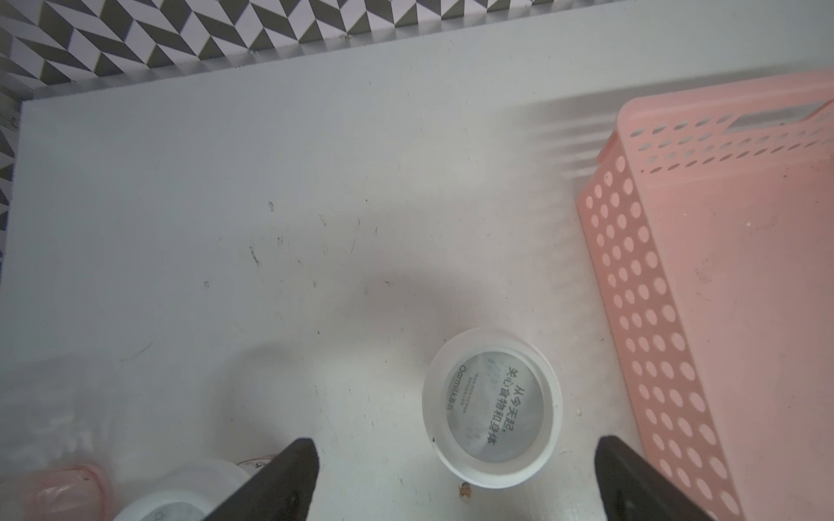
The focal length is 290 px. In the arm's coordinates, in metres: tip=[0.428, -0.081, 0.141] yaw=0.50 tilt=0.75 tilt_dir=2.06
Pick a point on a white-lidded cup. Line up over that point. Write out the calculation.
White-lidded cup: at (492, 406)
Going straight down, the gripper lands at: (438, 415)
Gap right in the image ≈ 0.027 m
Gap up in the image ≈ 0.003 m
Image right, in the arm's axes = (cos(yaw), sin(yaw)) = (cos(0.50), sin(0.50)) = (0.878, 0.479)
Image up, in the arm's axes = (-sin(yaw), cos(yaw)) = (-0.479, 0.878)
Move = gap right · image right + gap up · image up = 0.027 · (0.878, 0.479) + 0.003 · (-0.479, 0.878) = (0.022, 0.016) m
New position = tip + move = (0.428, -0.081) + (0.022, 0.016) = (0.450, -0.065) m
Distance to move = √(0.022² + 0.016²) = 0.027 m
Already lined up (within 0.02 m)? 0.027 ≥ 0.02, so no
